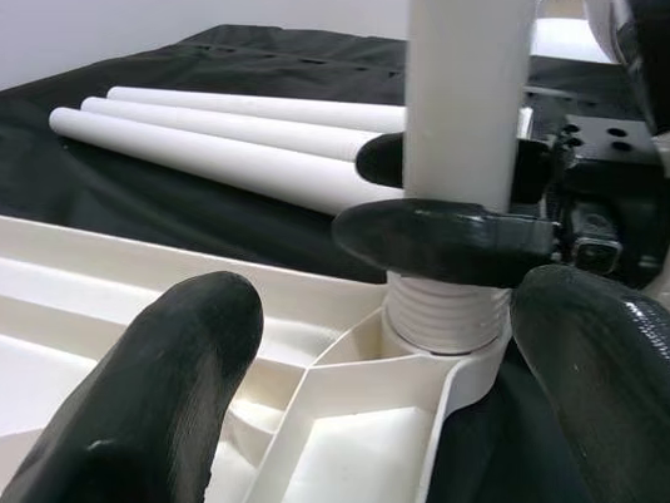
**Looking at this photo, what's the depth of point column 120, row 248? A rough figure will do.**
28 centimeters

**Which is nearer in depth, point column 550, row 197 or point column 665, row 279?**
point column 665, row 279

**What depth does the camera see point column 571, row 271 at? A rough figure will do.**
9 centimeters

